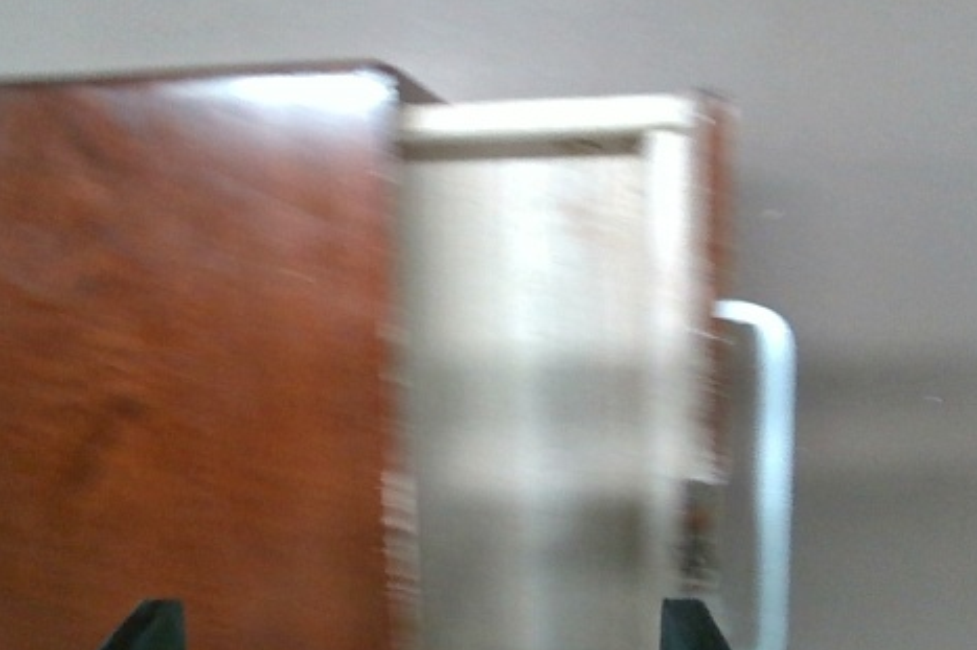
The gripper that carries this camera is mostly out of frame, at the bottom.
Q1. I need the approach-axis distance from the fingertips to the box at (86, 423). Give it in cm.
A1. roughly 13.1 centimetres

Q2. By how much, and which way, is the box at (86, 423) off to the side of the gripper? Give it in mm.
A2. left: 130 millimetres

